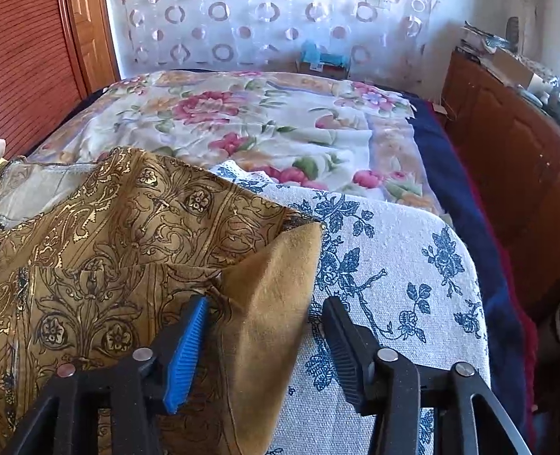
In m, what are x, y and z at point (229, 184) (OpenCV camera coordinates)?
(-0.029, -0.025, 0.156)

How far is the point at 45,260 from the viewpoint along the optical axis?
120 millimetres

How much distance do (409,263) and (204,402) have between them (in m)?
0.126

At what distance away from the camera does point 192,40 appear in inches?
58.04

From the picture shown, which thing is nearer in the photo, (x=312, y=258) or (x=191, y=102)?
(x=312, y=258)

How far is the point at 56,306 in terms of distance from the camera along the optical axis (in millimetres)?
103

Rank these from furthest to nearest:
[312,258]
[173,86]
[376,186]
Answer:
[173,86] → [376,186] → [312,258]

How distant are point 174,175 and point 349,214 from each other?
0.111 m

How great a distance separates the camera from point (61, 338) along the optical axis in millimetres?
93

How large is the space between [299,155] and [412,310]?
0.560m

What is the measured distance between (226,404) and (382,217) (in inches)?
5.26

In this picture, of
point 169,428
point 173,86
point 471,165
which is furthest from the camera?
point 471,165

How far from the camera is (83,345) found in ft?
0.316

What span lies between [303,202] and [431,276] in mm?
89

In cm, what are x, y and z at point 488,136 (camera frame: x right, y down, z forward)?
(109.2, -47.5, 105.2)

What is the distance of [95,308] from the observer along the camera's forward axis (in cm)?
10.9

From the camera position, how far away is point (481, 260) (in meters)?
0.449

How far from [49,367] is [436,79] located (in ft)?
6.936

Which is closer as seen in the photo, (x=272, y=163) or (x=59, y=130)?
(x=272, y=163)

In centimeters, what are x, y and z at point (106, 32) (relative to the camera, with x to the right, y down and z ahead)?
(-126.6, -147.2, 133.1)

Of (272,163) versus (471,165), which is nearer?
(272,163)

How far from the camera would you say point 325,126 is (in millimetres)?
772

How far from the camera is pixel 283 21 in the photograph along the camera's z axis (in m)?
1.362
